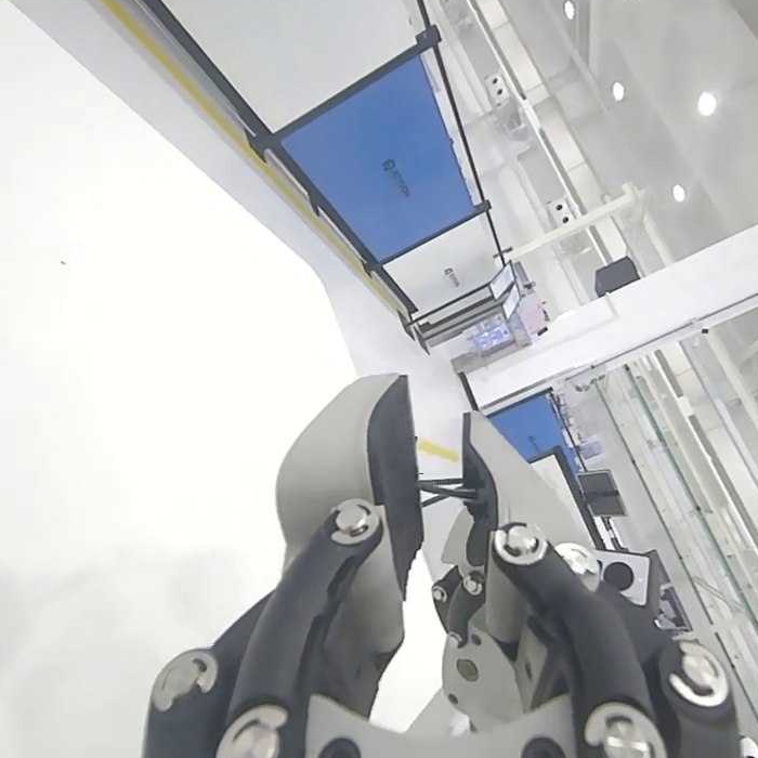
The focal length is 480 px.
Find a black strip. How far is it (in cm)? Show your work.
Location: (428, 37)
Edge pixels: (259, 150), (439, 32)
Size in pixels = sqrt((439 - 259)**2 + (150 - 32)**2) = 215 px
Actual size ~ 98.6 cm
Distance = focal length * actual size / size in pixels = 480 * 98.6 / 215 = 220.1 cm
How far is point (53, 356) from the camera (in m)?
0.258
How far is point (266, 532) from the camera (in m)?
0.365
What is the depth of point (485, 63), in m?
5.658
